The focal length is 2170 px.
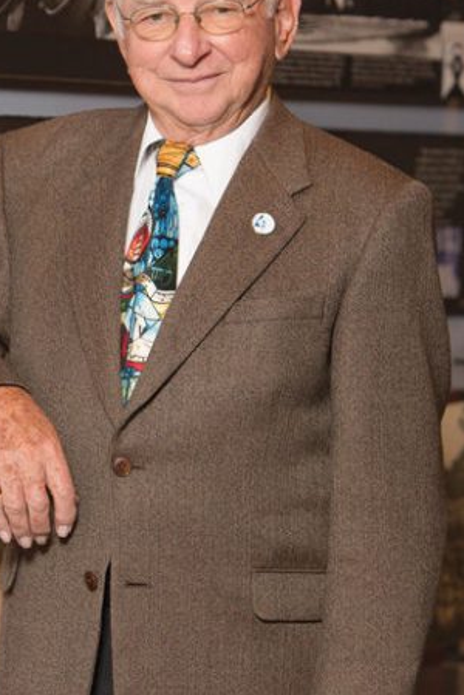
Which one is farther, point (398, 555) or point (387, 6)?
point (387, 6)

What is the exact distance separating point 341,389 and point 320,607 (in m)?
0.31

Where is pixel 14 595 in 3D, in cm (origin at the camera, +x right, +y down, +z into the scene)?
(-31, 35, 308)

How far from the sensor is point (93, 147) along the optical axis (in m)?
3.20

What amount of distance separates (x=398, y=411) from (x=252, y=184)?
0.38 m

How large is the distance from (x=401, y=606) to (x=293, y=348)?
370mm

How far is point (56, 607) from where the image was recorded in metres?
3.01

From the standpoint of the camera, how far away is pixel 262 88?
308 centimetres

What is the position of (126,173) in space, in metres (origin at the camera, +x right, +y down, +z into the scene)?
(-0.15, -0.25, 3.11)

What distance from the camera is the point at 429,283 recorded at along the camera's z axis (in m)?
2.96

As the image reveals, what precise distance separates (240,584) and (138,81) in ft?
2.32

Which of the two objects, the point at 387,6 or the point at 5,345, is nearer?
the point at 5,345

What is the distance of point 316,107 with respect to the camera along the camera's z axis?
477cm

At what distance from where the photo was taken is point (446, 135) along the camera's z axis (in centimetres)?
503

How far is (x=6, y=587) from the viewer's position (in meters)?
3.11

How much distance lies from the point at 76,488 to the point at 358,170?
589mm

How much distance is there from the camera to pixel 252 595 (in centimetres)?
295

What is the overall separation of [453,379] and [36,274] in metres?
1.62

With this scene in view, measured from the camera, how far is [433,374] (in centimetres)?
298

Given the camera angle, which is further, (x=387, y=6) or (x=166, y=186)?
(x=387, y=6)

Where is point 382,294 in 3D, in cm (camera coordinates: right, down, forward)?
(20, -7, 290)
